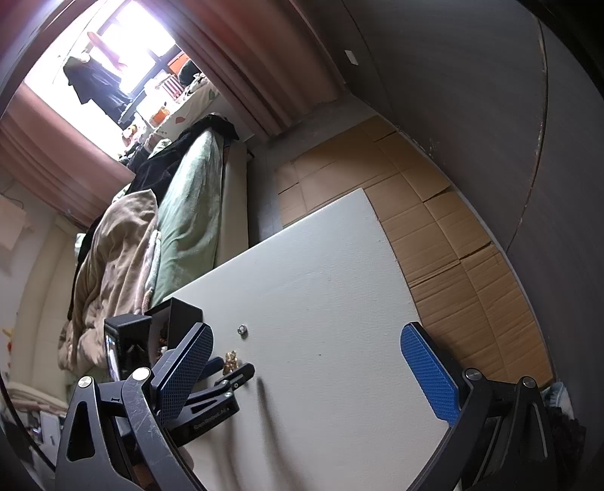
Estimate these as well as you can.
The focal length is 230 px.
In terms of distance to the camera, between the surface at (393,85) and the surface at (448,139) the larger belongs to the surface at (393,85).
Of the two, the surface at (353,166) and the surface at (265,128), the one nearest the camera is the surface at (353,166).
The difference in camera distance, the surface at (272,226) minus the surface at (426,419), is 930 millimetres.
In this image, the depth of the surface at (131,187) is roughly 1007 millimetres.
The distance of the surface at (131,187) from the surface at (265,128) is about 932 millimetres.
